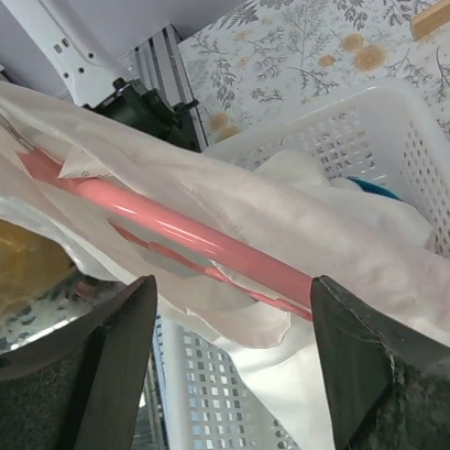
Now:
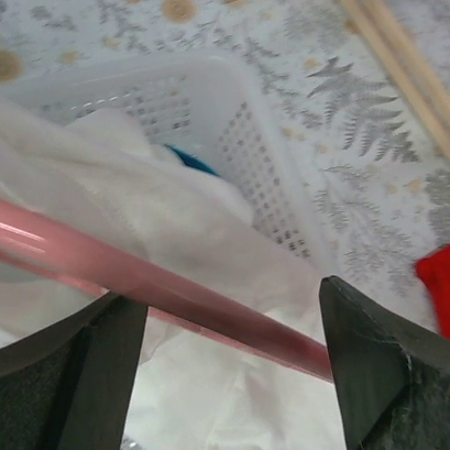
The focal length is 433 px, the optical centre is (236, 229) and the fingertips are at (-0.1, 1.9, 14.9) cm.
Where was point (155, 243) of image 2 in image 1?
[251, 229]
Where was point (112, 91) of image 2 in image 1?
[292, 136]
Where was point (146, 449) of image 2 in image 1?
out of view
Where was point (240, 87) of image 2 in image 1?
[405, 108]
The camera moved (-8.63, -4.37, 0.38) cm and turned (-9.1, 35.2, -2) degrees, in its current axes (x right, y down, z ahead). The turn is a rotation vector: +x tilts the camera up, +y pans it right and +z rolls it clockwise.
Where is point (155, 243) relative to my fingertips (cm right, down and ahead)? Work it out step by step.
In image 1: (251, 229)
Lens distortion: small
With the camera's turn undone = (251, 229) rotated by (9.1, -35.2, 2) degrees = (-49, 145)
Shift in x = -49 − 155 = -204 px
Pixels from centre = -49 − 236 = -285 px
Depth = (focal length × move right − pixels from centre × move ahead) / shift = (433 × (-8.63) − (-285) × 0.38) / (-204) = (-3736.79 − (-108.3)) / (-204) = -3628.49 / (-204) = 17.8 cm
Right of the camera = (x − centre x) × depth / focal length = (155 − 236) × 17.8 / 433 = -3.3 cm
Down from the camera = (y − centre y) × depth / focal length = (243 − 229) × 17.8 / 433 = 0.6 cm
Offset = (right, down, depth) − fingertips = (-3.3, 0.6, 17.8) − (-0.1, 1.9, 14.9) = (-3.2, -1.3, 2.9) cm
Between the fingers? no
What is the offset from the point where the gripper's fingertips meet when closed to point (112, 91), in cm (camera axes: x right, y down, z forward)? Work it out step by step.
In image 1: (292, 136)
Lens distortion: small
With the camera's turn undone = (292, 136) rotated by (9.1, -35.2, 2) degrees = (8, 39)
Shift in x = 8 − 112 = -104 px
Pixels from centre = 8 − 236 = -228 px
Depth = (focal length × move right − pixels from centre × move ahead) / shift = (433 × (-8.63) − (-228) × 0.38) / (-104) = (-3736.79 − (-86.64)) / (-104) = -3650.15 / (-104) = 35.1 cm
Right of the camera = (x − centre x) × depth / focal length = (112 − 236) × 35.1 / 433 = -10.1 cm
Down from the camera = (y − centre y) × depth / focal length = (91 − 229) × 35.1 / 433 = -11.2 cm
Offset = (right, down, depth) − fingertips = (-10.1, -11.2, 35.1) − (-0.1, 1.9, 14.9) = (-10.0, -13.1, 20.2) cm
Between the fingers? no
